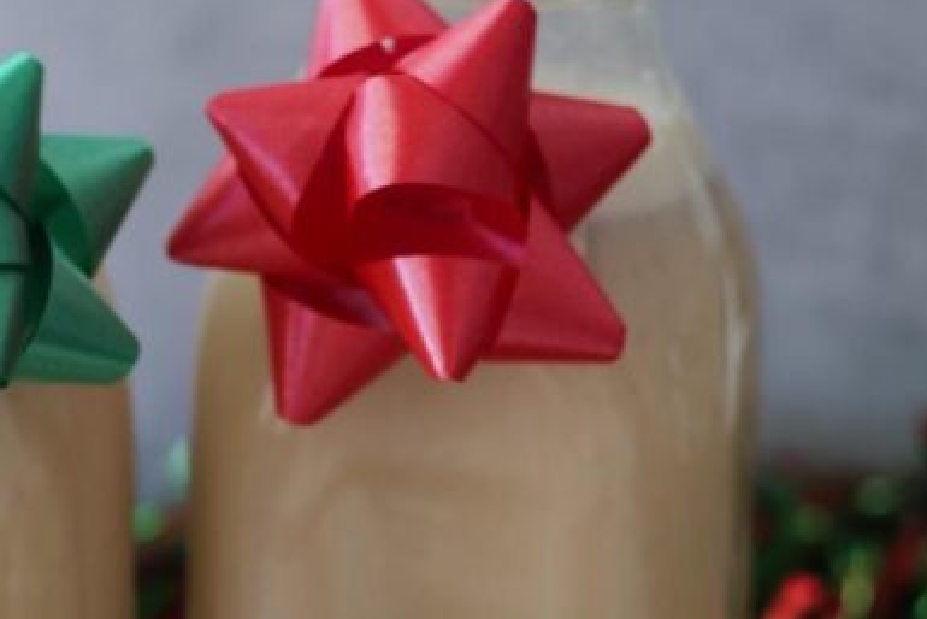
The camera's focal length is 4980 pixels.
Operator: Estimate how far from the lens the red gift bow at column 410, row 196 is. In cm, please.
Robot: 73.1cm
